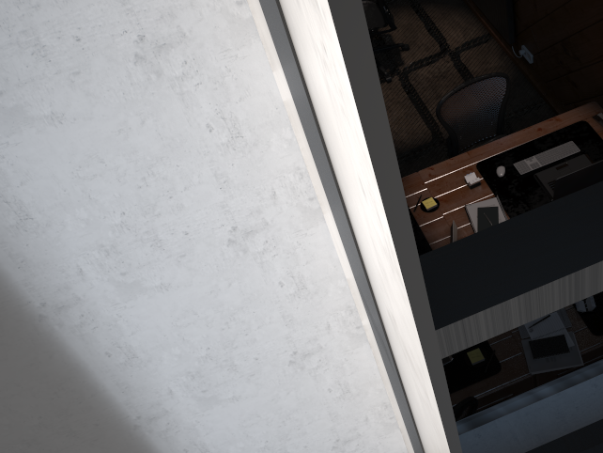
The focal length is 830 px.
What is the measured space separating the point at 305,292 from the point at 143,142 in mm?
434

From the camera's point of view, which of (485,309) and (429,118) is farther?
(429,118)

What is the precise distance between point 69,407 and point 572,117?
4964 mm

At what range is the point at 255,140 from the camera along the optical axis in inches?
44.5

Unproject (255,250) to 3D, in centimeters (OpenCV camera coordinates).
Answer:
(-7, 4, 128)

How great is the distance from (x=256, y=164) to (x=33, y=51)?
1.11ft

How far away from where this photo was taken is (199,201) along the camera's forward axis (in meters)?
1.18

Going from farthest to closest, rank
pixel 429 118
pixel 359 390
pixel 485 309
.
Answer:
1. pixel 429 118
2. pixel 359 390
3. pixel 485 309

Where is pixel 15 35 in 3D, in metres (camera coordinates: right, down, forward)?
(-0.31, -0.21, 0.93)

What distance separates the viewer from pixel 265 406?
5.23 feet

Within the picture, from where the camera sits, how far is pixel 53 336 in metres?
1.29

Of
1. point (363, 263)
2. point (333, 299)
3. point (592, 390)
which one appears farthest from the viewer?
point (592, 390)

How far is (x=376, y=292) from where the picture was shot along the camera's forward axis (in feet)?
2.41

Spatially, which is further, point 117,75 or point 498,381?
point 498,381

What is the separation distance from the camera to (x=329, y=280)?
1386mm

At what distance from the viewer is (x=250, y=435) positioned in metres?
1.65

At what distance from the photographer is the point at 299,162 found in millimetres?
1180

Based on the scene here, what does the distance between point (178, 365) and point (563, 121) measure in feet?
15.8

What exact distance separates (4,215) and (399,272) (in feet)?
2.56

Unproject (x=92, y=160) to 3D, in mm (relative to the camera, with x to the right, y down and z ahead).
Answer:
(-265, -85, 1077)

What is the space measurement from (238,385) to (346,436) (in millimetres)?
355

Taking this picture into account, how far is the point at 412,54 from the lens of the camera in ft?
25.2

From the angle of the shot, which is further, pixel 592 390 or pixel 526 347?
pixel 526 347
